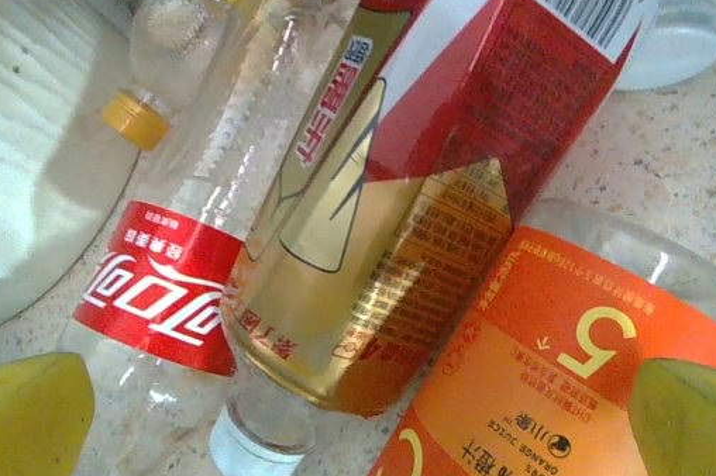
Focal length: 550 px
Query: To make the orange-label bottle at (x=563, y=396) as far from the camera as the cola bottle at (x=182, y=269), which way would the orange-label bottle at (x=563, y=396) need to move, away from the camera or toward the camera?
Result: away from the camera
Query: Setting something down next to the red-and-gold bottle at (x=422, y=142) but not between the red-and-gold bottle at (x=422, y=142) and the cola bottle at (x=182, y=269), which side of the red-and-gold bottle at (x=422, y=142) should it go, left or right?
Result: right
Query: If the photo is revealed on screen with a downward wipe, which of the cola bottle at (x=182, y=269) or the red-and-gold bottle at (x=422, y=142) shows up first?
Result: the red-and-gold bottle
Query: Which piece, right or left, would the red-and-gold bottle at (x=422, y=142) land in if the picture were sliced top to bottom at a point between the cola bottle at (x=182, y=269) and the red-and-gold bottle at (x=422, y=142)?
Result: right
